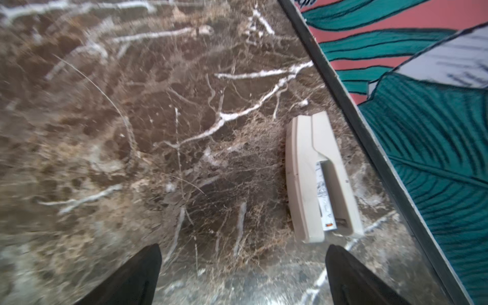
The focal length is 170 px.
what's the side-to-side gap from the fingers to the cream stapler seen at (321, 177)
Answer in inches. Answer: right 2.6 inches
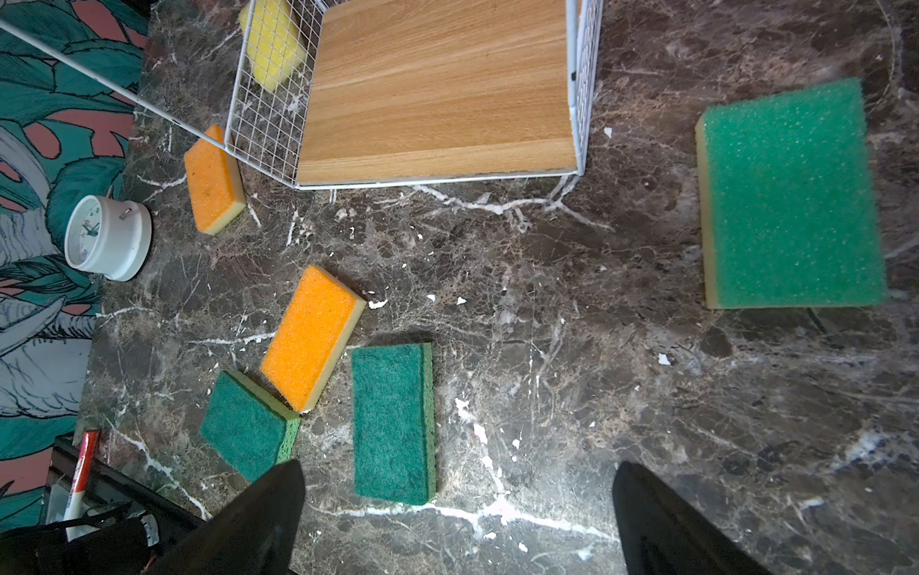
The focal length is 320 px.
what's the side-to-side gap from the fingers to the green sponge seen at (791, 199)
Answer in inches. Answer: right 7.5 inches
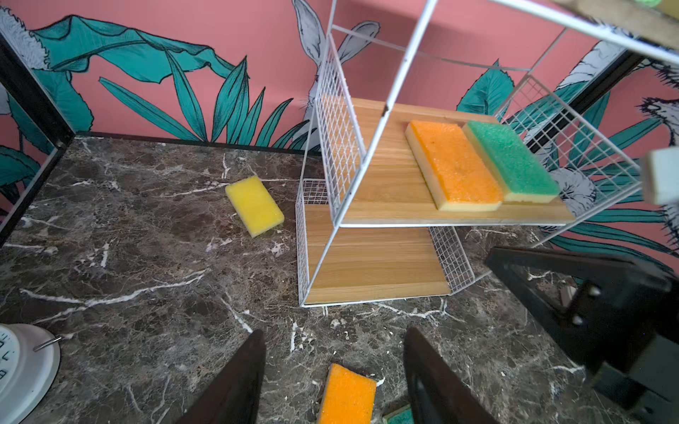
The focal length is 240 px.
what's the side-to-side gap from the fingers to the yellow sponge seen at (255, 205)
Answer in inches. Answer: left 6.0 inches
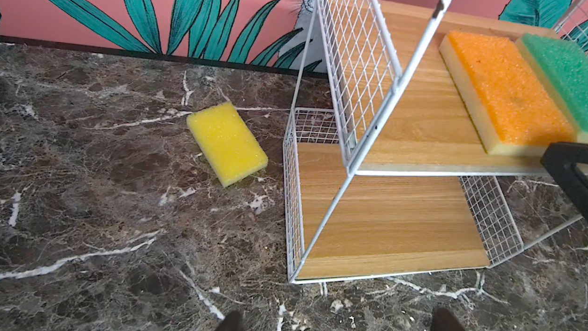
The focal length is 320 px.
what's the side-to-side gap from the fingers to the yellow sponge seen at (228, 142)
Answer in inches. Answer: left 6.0 inches
